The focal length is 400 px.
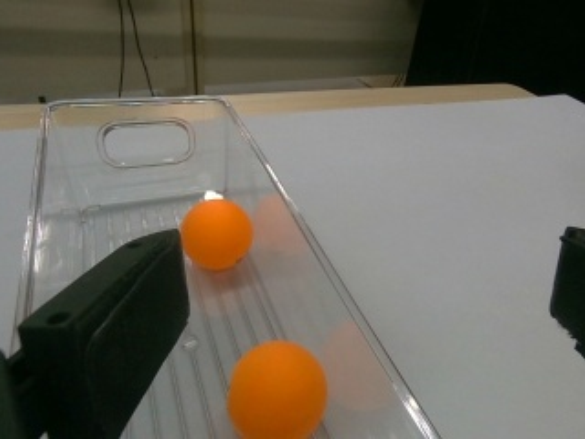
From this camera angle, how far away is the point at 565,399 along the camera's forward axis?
0.637ft

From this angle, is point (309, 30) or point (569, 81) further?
point (309, 30)

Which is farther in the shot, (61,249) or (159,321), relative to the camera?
(61,249)

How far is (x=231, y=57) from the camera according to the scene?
1.47 meters

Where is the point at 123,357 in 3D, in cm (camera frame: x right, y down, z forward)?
(-2.7, 2.2, 6.6)

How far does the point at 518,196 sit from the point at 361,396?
0.26 meters

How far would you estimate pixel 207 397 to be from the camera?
184mm

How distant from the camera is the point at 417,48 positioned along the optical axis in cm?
142.6

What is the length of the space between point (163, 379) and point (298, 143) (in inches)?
9.43

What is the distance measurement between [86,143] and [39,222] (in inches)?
3.89

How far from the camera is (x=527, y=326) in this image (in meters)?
0.23

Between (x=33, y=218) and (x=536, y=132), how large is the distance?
0.51 m

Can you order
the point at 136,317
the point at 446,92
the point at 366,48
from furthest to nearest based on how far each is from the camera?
the point at 366,48 > the point at 446,92 > the point at 136,317

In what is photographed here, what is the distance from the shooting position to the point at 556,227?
0.31 m

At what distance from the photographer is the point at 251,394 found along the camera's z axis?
0.478ft

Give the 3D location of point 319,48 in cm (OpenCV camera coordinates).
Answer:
(10.8, -68.3, 158.0)

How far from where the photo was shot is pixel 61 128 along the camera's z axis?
0.763 feet

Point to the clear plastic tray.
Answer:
(70, 172)
